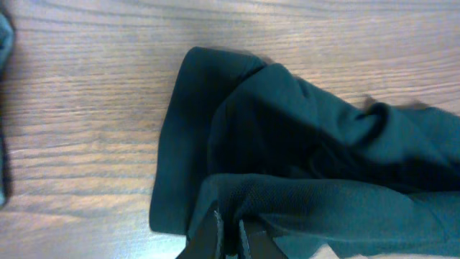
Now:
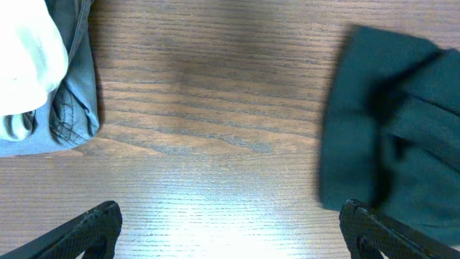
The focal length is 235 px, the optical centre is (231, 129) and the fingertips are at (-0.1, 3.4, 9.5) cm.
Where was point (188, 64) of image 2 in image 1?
[105, 121]
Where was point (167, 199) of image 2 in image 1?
out of view
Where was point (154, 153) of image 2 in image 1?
[71, 220]
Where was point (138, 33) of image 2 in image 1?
[50, 97]
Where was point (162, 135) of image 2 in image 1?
[80, 198]
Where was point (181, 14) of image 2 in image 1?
[95, 74]
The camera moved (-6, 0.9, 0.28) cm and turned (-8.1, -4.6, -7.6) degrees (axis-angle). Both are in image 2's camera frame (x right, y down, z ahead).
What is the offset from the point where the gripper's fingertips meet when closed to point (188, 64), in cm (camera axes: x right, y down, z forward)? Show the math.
In image 1: (105, 121)
Lens distortion: small
Without the rotation = (105, 121) rotated by (8.1, 4.6, 7.6) degrees = (130, 73)
Shift in x = 130 - 188 = -58 px
Pixels from centre = 130 - 231 = -101 px
Depth = (focal length * move right - pixels from centre * move ahead) / shift = (235 * (-6) - (-101) * 0.28) / (-58) = (-1410 - (-28.28)) / (-58) = -1381.72 / (-58) = 23.8 cm
Right of the camera = (x - centre x) * depth / focal length = (188 - 231) * 23.8 / 235 = -4.4 cm
Down from the camera = (y - centre y) * depth / focal length = (64 - 129) * 23.8 / 235 = -6.6 cm
Offset = (right, down, depth) - fingertips = (-4.4, -6.6, 23.8) - (-0.1, 3.4, 9.5) = (-4.3, -10.0, 14.3) cm
Is that point where the fingertips would close? no
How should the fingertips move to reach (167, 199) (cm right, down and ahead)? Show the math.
In image 1: out of view, so can't triangulate
Estimated depth ~ 22.5 cm
Right of the camera = (x - centre x) * depth / focal length = (167 - 231) * 22.5 / 235 = -6.1 cm
Down from the camera = (y - centre y) * depth / focal length = (199 - 129) * 22.5 / 235 = 6.7 cm
Offset = (right, down, depth) - fingertips = (-6.1, 6.7, 22.5) - (-0.1, 3.4, 9.5) = (-6.0, 3.3, 13.0) cm
Is that point where the fingertips would close? no
